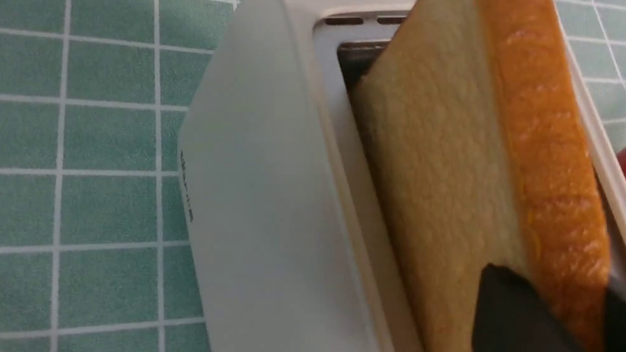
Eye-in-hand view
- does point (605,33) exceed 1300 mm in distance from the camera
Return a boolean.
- false
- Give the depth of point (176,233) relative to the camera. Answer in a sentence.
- The camera is 298 mm from point (176,233).
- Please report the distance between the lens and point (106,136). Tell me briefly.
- About 303 mm.
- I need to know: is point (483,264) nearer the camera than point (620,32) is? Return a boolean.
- true
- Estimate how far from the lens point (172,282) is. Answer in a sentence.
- It's about 290 mm away.
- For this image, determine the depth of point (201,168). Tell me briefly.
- Roughly 254 mm.
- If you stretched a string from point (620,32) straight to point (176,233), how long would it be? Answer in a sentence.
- My estimate is 447 mm.
